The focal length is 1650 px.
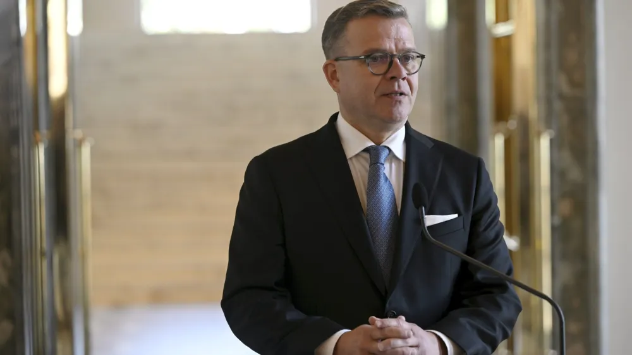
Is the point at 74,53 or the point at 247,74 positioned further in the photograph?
the point at 247,74

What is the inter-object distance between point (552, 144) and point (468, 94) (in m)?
1.27

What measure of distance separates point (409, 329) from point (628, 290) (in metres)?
3.99

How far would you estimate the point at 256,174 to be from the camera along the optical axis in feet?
12.1

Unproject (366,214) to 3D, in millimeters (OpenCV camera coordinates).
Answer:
(112, 82, 3676)

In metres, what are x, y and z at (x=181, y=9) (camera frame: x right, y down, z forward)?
(-1.50, -1.87, 18.31)

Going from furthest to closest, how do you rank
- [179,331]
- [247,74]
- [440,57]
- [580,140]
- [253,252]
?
1. [247,74]
2. [179,331]
3. [440,57]
4. [580,140]
5. [253,252]

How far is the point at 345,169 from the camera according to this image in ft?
12.1

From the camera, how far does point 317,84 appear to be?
17.7 m

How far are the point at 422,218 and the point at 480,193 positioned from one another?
536 mm

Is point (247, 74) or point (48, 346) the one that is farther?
point (247, 74)

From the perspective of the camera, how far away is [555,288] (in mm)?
7336

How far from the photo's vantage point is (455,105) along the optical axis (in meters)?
8.53

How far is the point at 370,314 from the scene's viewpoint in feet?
11.8

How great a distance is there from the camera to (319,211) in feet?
12.0

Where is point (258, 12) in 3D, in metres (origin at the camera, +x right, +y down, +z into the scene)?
(-0.66, -1.87, 18.72)

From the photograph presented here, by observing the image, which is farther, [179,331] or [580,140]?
[179,331]

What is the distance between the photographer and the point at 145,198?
16891 mm

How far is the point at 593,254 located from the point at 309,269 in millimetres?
3770

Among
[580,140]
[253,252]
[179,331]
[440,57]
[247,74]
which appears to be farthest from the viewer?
[247,74]

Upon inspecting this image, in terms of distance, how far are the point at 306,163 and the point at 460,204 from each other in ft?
1.19

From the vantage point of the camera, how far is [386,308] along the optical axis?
352 centimetres

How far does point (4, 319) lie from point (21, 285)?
17cm
